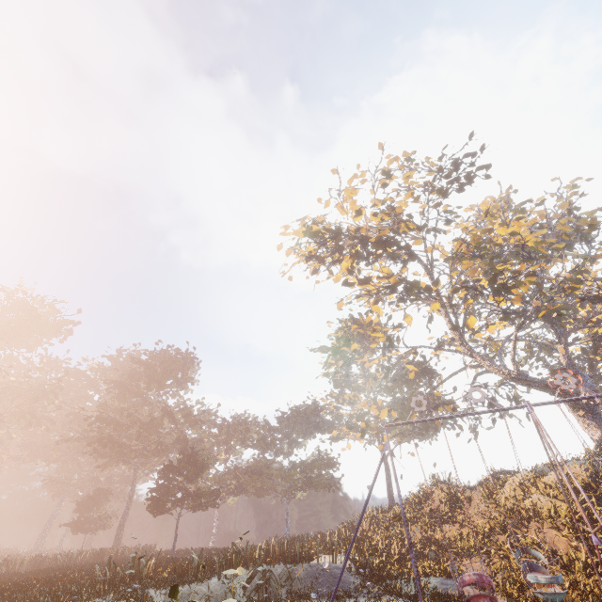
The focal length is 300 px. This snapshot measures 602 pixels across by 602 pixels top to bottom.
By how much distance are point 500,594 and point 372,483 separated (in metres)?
6.27

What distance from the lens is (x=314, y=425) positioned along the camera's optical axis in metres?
44.9

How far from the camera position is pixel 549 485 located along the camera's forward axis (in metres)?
16.8

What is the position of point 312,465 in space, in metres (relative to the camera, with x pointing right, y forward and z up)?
(1.68, 42.97, -23.43)

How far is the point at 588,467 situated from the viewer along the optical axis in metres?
16.5

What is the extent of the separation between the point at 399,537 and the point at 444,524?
3.57m

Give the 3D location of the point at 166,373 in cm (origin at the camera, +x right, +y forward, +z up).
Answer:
(-2116, 4719, -1143)

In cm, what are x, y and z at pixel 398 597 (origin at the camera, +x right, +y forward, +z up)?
(406, 1255, -1238)

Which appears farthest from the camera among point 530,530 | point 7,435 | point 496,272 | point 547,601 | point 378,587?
point 7,435

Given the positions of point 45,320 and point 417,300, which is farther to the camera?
point 45,320

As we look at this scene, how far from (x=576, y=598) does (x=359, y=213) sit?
77.8 feet

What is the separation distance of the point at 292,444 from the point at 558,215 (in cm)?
4600

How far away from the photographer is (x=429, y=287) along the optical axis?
2484cm

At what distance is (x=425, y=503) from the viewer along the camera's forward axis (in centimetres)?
2444

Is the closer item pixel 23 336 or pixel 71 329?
pixel 23 336

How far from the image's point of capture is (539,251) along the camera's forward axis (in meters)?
19.1

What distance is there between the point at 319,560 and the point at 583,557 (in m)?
12.4

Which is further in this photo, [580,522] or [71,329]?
[71,329]

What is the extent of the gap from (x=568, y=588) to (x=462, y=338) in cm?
1709

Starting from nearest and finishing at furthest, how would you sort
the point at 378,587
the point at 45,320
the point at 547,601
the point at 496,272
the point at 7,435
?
the point at 547,601, the point at 378,587, the point at 496,272, the point at 7,435, the point at 45,320

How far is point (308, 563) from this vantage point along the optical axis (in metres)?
15.8

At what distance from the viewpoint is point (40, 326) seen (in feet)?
154

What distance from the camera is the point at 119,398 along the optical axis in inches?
1735
